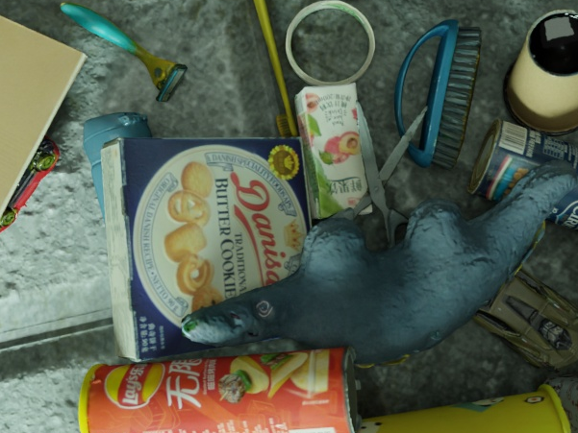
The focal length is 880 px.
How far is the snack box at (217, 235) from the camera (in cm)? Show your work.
Edges: (204, 138), (204, 350)
Physical span across the line of sight ≈ 18.4 cm
Apparent span = 350 - 138 = 212 px
Distance = focal length × physical span / apparent span = 880 × 18.4 / 212 = 76.4 cm
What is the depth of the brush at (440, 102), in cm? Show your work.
Edges: (451, 19), (422, 166)
Physical span across the line of sight ≈ 14.1 cm
Apparent span = √((451 - 422)² + (166 - 19)²) = 150 px
Distance = focal length × physical span / apparent span = 880 × 14.1 / 150 = 82.7 cm
